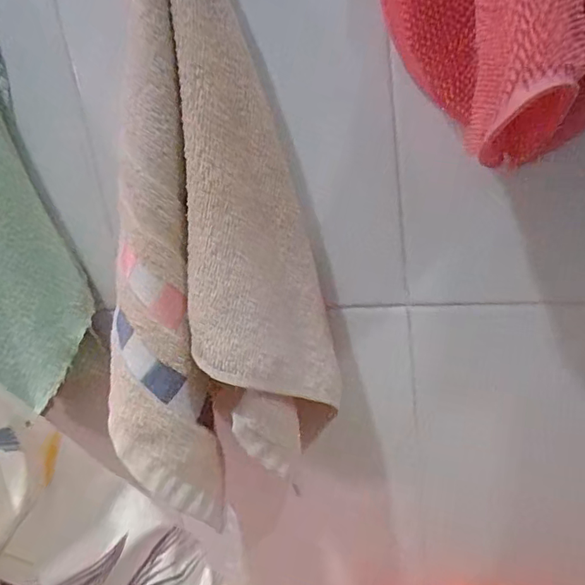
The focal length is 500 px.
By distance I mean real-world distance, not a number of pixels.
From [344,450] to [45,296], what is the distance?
296mm

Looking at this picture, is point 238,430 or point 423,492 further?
point 423,492

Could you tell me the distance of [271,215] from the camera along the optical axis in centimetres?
34.9

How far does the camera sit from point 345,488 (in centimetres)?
49.6

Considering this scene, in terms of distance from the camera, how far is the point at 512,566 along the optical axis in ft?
1.571

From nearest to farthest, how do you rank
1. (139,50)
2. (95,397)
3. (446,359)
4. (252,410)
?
(139,50)
(252,410)
(446,359)
(95,397)

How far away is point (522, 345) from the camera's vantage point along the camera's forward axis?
398mm

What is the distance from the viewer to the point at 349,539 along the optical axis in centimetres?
51.1

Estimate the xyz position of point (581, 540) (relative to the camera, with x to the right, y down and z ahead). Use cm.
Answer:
(25.3, 21.4, 45.2)

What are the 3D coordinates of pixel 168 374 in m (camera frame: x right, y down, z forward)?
(-0.083, 0.054, 0.352)

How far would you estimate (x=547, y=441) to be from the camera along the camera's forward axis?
43.4 cm

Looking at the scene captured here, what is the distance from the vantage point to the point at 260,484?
19.72 inches

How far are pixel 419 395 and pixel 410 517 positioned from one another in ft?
0.422

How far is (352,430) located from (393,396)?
0.053 meters

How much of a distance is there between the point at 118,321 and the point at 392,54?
267mm

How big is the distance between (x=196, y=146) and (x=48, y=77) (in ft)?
0.586

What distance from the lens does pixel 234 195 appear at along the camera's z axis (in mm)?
327

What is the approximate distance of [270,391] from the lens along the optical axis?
0.344m

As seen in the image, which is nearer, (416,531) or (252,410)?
(252,410)

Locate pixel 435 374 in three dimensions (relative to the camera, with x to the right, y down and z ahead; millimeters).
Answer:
(124, 69, 433)

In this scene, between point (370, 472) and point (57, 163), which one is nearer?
point (57, 163)

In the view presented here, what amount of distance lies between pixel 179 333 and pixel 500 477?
31.6cm

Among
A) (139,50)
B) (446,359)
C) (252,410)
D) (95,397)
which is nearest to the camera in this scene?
(139,50)
